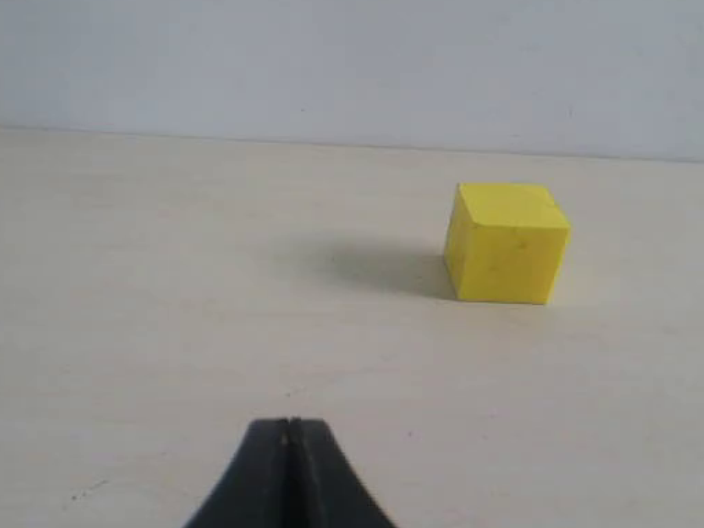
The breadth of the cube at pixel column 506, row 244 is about 0.082 metres.
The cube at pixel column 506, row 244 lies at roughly 0.427 metres from the camera.
